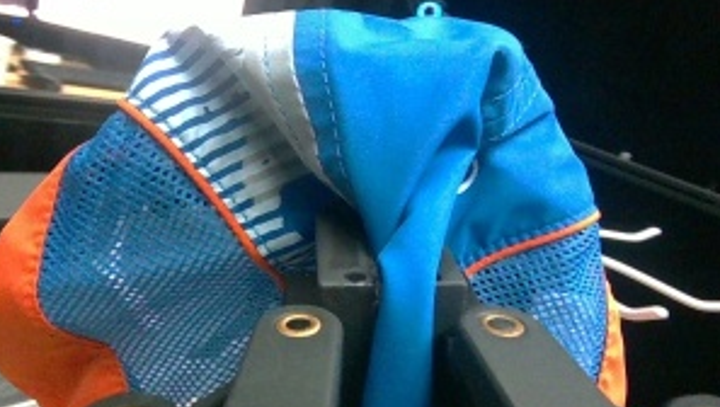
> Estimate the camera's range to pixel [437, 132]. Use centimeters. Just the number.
9.5
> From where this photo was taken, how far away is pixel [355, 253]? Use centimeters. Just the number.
9.1
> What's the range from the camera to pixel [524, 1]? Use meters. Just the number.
1.305
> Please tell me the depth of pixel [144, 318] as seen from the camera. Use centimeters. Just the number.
9.8
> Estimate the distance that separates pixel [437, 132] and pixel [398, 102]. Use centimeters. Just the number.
0.9
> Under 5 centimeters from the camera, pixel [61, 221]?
no
